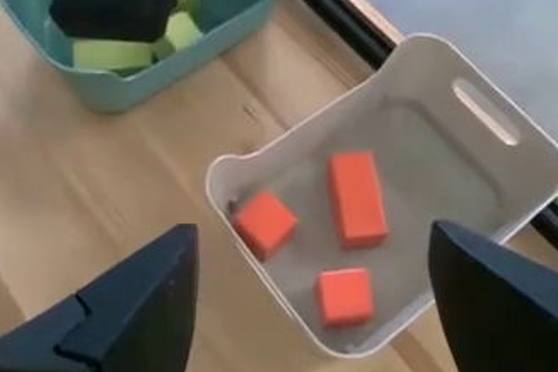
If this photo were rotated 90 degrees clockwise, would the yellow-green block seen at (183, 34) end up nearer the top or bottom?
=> top
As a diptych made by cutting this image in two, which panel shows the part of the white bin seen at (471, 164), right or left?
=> right
